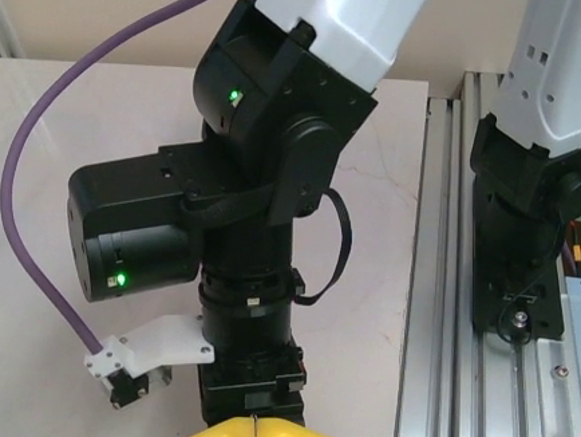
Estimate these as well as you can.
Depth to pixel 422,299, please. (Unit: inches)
19.0 in

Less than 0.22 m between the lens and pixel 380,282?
no

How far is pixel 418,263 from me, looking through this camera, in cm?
51.3 cm

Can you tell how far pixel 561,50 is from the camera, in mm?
348 mm

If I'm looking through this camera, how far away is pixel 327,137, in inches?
9.4 in

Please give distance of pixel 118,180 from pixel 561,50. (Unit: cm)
28.4 cm

